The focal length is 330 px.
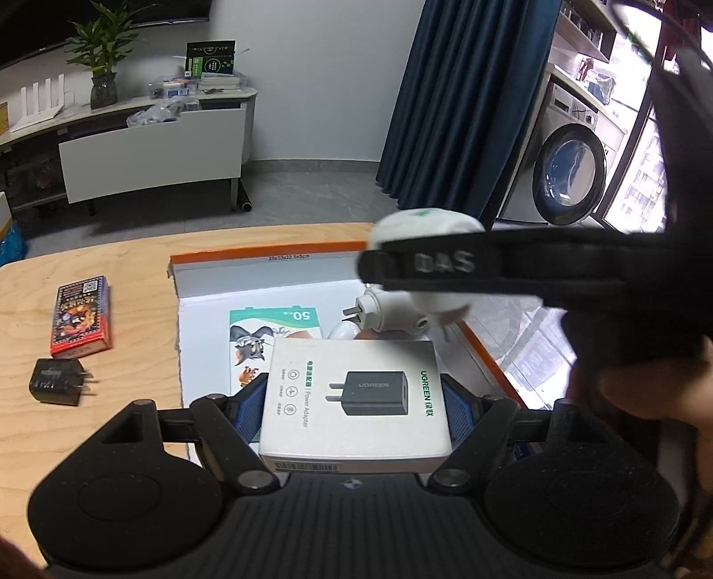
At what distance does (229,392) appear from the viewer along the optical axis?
0.763 ft

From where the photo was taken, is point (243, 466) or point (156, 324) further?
point (156, 324)

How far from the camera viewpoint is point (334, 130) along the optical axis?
58.29 inches

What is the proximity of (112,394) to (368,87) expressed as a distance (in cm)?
162.8

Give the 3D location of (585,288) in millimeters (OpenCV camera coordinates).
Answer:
(60, -4, 72)

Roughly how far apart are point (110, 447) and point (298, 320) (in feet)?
0.658

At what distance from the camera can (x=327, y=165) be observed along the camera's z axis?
5.266 feet

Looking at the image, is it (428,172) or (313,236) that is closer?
(313,236)

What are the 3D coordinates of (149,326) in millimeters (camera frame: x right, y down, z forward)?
(-188, 20, 261)

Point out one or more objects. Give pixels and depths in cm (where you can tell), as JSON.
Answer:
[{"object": "white power adapter box", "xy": [351, 401], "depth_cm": 12.8}, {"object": "black charger", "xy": [55, 382]}, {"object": "open orange-rimmed white box", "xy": [267, 254], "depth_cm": 30.2}, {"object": "plug", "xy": [427, 222], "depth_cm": 16.3}, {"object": "wooden table", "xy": [89, 267], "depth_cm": 29.6}, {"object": "red card box", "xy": [80, 316], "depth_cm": 22.3}]

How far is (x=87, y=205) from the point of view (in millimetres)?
1031

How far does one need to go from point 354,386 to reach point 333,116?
159.7cm

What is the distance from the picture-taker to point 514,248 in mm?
85

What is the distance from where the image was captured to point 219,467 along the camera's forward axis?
0.208ft

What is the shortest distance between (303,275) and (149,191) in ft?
4.220

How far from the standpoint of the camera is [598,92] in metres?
1.640

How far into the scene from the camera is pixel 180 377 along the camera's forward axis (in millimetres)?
233

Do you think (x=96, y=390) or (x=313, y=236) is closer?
(x=96, y=390)
